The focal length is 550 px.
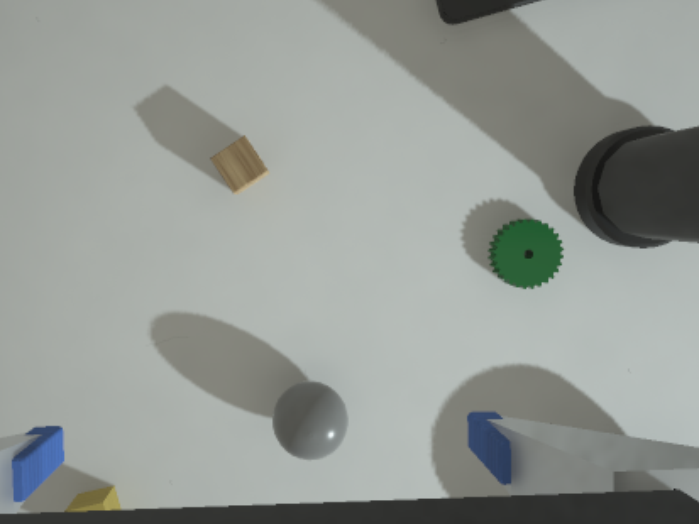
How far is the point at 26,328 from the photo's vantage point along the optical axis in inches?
16.12

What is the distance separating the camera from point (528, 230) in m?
0.427

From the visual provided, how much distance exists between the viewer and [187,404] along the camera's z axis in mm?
428

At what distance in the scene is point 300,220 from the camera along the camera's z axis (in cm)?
42.2

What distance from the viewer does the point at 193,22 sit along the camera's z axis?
400mm

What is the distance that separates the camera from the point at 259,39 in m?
0.406

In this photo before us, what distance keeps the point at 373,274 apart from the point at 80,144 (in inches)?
9.75

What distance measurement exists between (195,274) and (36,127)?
16.6cm

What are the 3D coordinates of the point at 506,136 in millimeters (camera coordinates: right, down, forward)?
(118, -96, 431)

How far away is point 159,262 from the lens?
1.360ft

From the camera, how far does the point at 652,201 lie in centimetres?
36.3

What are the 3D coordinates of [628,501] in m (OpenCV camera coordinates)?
(0.034, 0.030, 0.072)

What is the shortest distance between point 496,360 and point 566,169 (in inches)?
6.19

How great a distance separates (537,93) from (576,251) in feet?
0.408

